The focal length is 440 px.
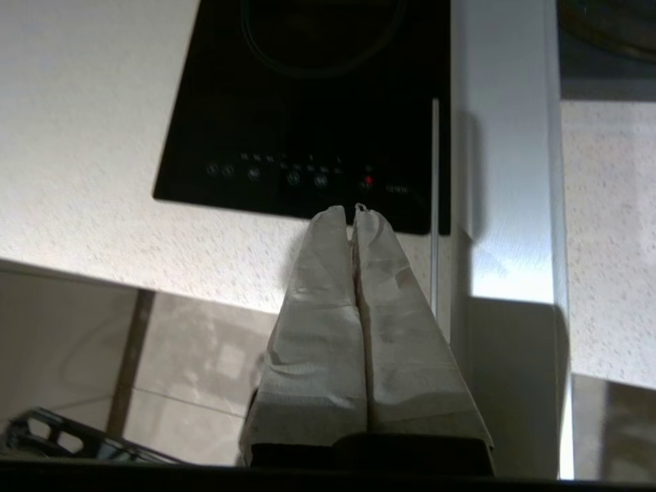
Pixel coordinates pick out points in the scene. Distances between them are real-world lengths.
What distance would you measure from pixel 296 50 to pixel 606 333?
0.411m

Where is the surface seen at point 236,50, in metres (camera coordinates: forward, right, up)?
(0.502, -0.108, 0.226)

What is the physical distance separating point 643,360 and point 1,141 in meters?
0.755

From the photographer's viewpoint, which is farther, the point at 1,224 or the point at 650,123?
the point at 1,224

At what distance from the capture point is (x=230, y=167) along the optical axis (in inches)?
18.68

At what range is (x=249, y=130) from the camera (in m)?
0.478

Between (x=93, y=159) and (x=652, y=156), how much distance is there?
1.918 ft

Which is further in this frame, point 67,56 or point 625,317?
point 67,56

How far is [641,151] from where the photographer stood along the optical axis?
40.0 cm

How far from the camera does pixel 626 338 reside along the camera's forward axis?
37.8 cm

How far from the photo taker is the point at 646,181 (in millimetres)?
396

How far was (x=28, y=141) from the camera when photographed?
54.4cm

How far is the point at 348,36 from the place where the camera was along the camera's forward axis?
47.4 cm

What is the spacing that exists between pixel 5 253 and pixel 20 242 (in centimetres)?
2.5

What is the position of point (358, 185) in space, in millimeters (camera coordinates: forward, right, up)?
(442, 29, 60)

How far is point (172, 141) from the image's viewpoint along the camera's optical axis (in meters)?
0.497

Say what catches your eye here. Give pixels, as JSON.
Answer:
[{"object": "turntable", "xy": [643, 31]}]
